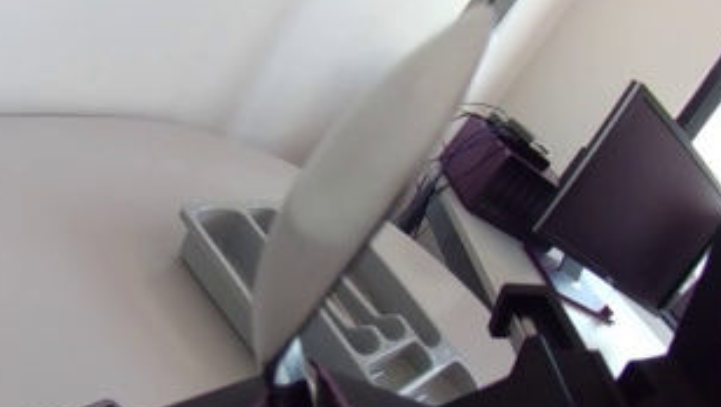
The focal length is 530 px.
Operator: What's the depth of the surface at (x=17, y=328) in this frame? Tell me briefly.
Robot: The surface at (x=17, y=328) sits about 361 mm away.
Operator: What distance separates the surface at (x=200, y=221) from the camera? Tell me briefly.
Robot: That's 558 mm.
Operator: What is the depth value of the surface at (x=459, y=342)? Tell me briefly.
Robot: 802 mm.
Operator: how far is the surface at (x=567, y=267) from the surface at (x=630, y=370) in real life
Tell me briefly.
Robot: ~1490 mm
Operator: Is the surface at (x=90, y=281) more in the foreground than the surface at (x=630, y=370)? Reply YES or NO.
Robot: NO
